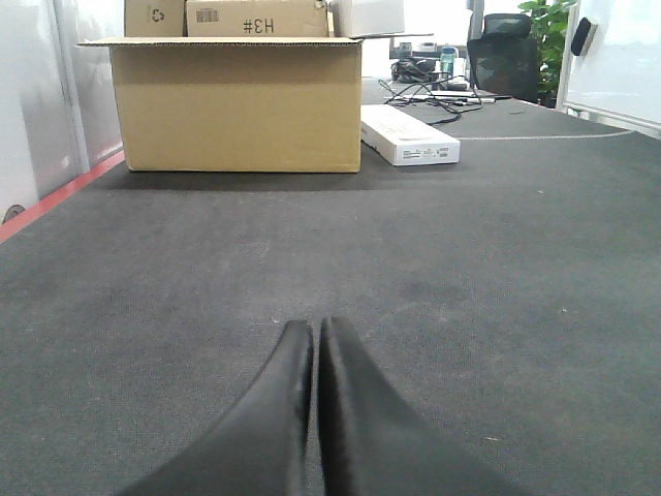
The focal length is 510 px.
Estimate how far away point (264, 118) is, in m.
0.937
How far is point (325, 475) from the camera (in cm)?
11.3
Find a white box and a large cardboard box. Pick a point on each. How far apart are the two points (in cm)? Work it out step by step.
White box: pixel (356, 18), depth ≈ 81.9 cm
Large cardboard box: pixel (208, 103), depth ≈ 92.5 cm
Difference across the image ≈ 28.5 cm
Depth difference = 92.5 - 81.9 = 10.6 cm
Distance = √(difference across the image² + depth difference²) = √(28.5² + 10.6²) = 30.4 cm
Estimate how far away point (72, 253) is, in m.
0.624
